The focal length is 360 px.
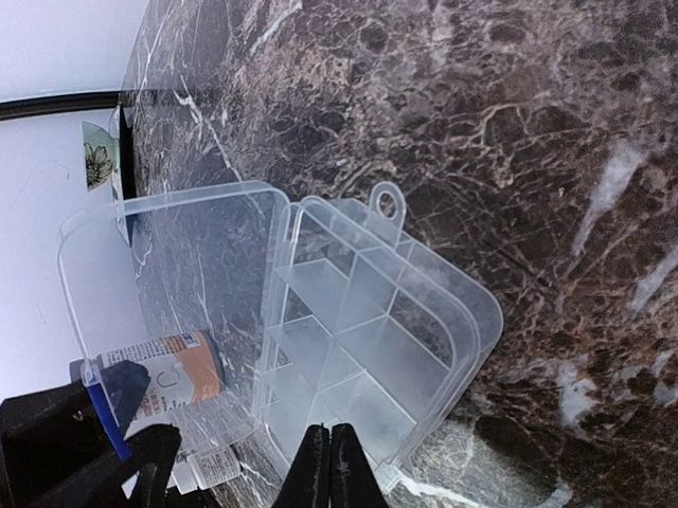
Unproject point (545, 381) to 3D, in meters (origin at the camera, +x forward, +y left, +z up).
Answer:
(0.066, -0.047, -0.027)

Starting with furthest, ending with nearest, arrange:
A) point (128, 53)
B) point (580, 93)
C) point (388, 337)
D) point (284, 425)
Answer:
point (128, 53) → point (284, 425) → point (388, 337) → point (580, 93)

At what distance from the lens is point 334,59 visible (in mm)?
101

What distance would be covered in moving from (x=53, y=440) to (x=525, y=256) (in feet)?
0.63

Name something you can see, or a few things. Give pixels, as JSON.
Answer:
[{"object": "clear organiser box", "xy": [371, 339]}]

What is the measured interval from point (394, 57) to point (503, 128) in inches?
1.42

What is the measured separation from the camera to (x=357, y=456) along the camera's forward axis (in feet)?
0.24

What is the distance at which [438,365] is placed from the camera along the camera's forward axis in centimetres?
9.1

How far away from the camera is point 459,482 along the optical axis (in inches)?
3.46

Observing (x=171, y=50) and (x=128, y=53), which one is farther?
(x=128, y=53)

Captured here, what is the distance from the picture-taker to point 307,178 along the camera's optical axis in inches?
4.85

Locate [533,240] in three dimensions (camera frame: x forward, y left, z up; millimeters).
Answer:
(65, -41, 3)

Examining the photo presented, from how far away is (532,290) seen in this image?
0.07 meters

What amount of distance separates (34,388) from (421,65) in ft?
2.73

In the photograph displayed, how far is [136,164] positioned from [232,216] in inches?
13.56

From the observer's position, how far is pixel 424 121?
0.265 feet

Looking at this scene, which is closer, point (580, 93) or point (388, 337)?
point (580, 93)

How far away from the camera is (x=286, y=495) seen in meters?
0.06
